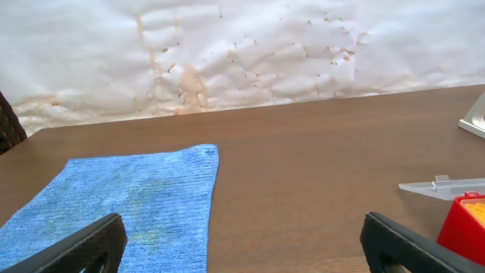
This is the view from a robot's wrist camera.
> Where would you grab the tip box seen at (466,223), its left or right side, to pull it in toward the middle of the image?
Left.
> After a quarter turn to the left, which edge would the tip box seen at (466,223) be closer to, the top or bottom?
Top.
